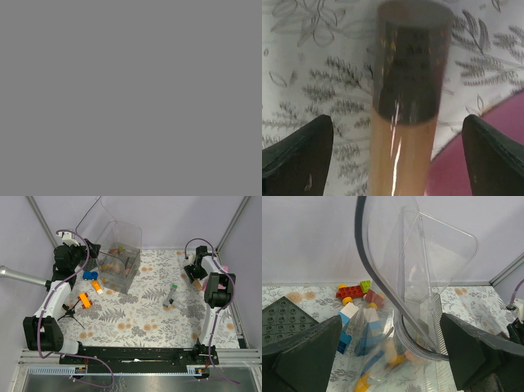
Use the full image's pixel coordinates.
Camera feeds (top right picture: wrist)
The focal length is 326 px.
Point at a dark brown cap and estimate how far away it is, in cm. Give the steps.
Position in the image: (411, 83)
Endpoints: (375, 59), (446, 62)
Size in the image = sqrt((446 - 375)^2 + (62 - 59)^2) = 71 px
True size: about 2.8 cm
Depth = focal length * true size / size in the image = 326 * 2.8 / 71 = 12.9 cm
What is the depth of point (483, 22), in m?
0.150
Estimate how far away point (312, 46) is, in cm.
14.4
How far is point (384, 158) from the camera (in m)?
0.153
